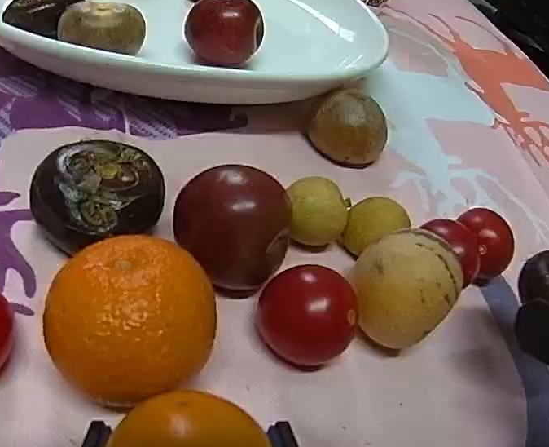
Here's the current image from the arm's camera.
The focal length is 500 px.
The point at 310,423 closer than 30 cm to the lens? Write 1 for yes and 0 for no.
1
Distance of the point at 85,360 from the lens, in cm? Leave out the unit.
11.0
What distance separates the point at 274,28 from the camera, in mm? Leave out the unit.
317
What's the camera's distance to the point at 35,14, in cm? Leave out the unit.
21.6
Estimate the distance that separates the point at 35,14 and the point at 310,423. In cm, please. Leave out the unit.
22.3
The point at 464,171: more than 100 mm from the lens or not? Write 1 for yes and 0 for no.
1
